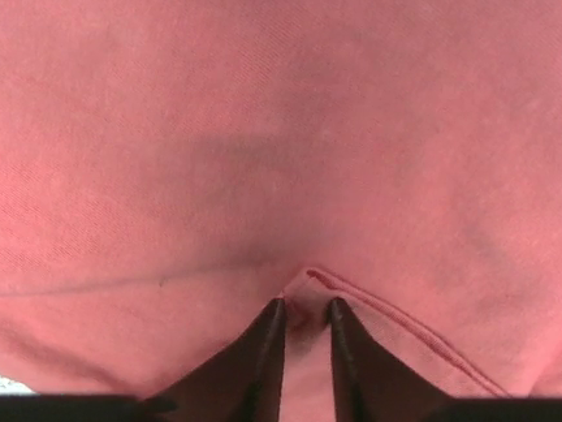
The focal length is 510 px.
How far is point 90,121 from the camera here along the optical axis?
0.444 ft

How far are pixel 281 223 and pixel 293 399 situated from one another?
6.8 centimetres

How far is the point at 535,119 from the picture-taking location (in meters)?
0.124

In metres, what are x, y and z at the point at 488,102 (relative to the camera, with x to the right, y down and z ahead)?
(0.051, -0.027, 0.124)

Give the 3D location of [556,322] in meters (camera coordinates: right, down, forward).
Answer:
(0.084, 0.034, 0.150)

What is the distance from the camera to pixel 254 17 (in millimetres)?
120

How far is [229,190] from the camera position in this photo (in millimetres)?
140

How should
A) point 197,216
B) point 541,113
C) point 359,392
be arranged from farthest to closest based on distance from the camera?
1. point 197,216
2. point 541,113
3. point 359,392

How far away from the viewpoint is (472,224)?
0.453 feet

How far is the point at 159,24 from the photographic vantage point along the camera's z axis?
4.84 inches

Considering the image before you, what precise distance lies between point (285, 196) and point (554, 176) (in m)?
0.071

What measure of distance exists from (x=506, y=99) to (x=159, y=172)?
0.297ft

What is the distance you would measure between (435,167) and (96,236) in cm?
9.7

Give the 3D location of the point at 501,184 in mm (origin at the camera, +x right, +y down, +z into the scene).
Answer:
(58, -7, 132)

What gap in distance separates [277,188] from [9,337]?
0.107 metres

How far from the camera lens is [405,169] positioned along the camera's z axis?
133 millimetres

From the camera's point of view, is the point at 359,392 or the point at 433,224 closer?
the point at 359,392

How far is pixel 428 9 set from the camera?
11.6cm

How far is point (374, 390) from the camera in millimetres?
80

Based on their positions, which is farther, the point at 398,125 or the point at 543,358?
the point at 543,358

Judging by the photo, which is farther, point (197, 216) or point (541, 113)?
point (197, 216)

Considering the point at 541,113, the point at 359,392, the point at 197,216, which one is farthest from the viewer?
the point at 197,216

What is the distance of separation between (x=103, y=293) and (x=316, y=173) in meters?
0.077
